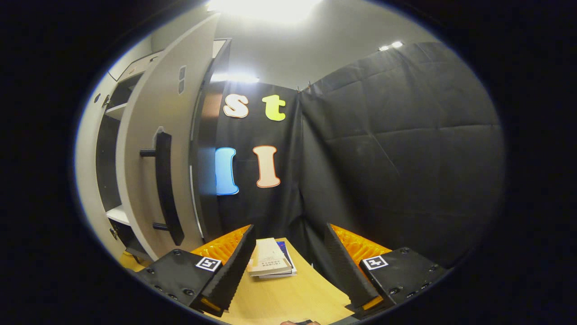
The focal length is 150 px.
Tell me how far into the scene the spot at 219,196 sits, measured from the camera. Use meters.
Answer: 0.749 meters.
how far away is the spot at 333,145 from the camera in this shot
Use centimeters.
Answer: 81.8 centimeters.
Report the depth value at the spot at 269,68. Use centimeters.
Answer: 156.6 centimeters.
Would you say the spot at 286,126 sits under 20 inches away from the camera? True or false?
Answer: False.
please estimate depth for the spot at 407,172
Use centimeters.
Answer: 43.0 centimeters.
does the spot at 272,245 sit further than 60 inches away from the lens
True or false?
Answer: False.
